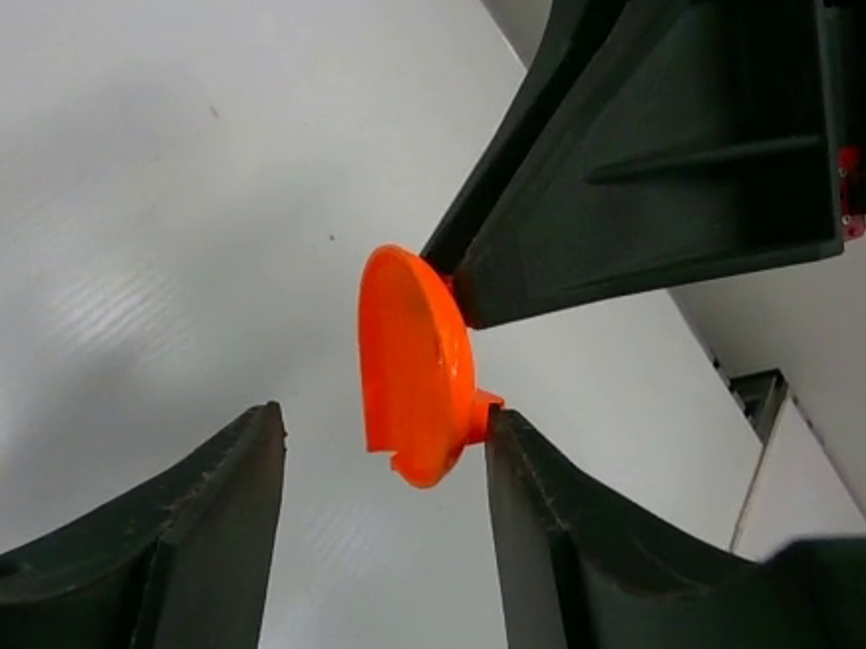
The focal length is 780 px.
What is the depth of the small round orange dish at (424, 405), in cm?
14.6
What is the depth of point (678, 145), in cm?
15.9
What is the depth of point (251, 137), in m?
0.41
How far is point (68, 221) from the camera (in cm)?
33.9
